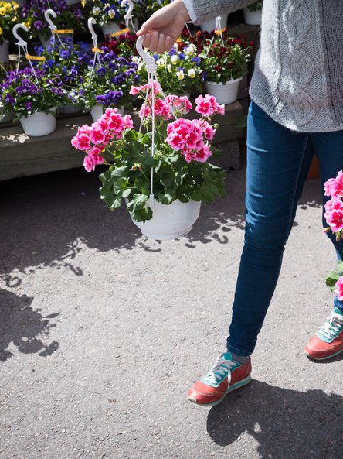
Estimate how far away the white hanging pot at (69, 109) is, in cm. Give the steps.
Opposite edges: (58, 108), (83, 108)
Actual size ≈ 15.7 cm
Size in pixels = 83 - 58 = 25 px
Focal length ≈ 630 px
Distance from the camera = focal length · actual size / size in pixels = 630 · 15.7 / 25 = 395.6 cm
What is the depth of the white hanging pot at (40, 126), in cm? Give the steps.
Opposite edges: (20, 122), (56, 122)
Actual size ≈ 21.6 cm
Size in pixels = 56 - 20 = 36 px
Distance from the camera = focal length · actual size / size in pixels = 630 · 21.6 / 36 = 378.0 cm
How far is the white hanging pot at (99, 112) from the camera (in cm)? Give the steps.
Opposite edges: (90, 115), (123, 107)
Actual size ≈ 20.5 cm
Size in pixels = √((123 - 90)² + (115 - 107)²) = 34 px
Distance from the camera = focal length · actual size / size in pixels = 630 · 20.5 / 34 = 379.9 cm
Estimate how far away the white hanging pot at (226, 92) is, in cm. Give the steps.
Opposite edges: (205, 84), (242, 79)
Actual size ≈ 24.6 cm
Size in pixels = √((242 - 205)² + (84 - 79)²) = 37 px
Distance from the camera = focal length · actual size / size in pixels = 630 · 24.6 / 37 = 418.9 cm
